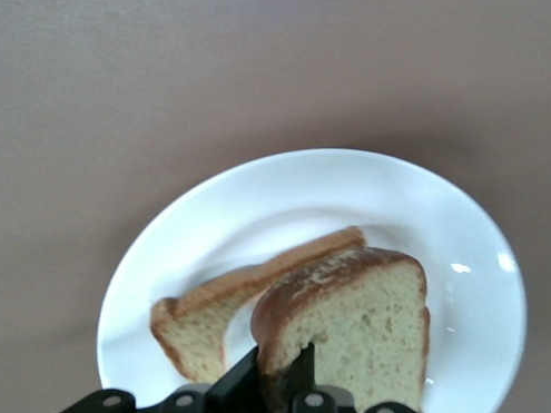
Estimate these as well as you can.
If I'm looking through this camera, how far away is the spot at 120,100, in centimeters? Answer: 21.7 centimeters.
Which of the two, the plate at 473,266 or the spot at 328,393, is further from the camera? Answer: The plate at 473,266.
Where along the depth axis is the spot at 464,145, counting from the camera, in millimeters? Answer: 229 millimeters.
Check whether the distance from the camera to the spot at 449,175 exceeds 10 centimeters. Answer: Yes.
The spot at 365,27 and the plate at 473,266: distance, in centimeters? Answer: 13.5 centimeters.
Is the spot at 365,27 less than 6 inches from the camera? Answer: No.
